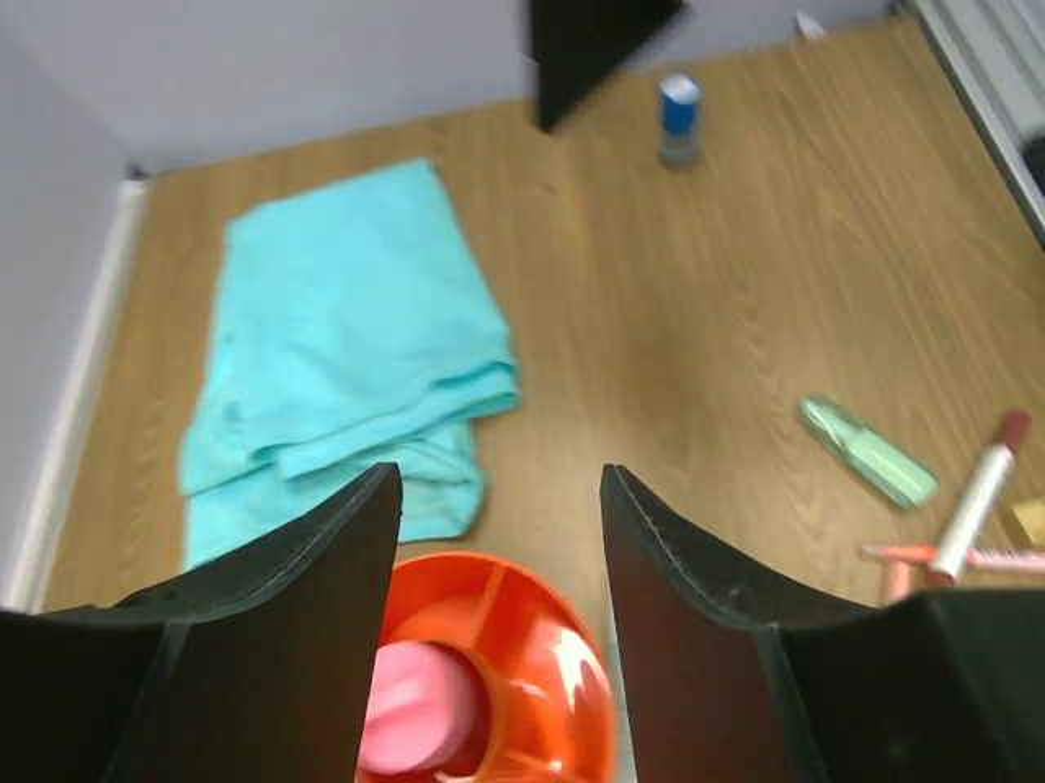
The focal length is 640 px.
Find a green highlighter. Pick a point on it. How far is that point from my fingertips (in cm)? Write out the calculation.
Where the fingertips would meet: at (499, 480), depth ≈ 14.9 cm
Green highlighter: at (887, 468), depth ≈ 36.3 cm
Forward = object depth − fingertip depth = 36.3 − 14.9 = 21.4 cm
Right of the fingertips ≈ 21.3 cm
Down from the fingertips ≈ 2.1 cm
Straight-line distance = √(forward² + right² + down²) = √(21.4² + 21.3² + 2.1²) = 30.3 cm
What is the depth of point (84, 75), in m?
0.576
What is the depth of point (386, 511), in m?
0.135
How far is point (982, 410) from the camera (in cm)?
38.0
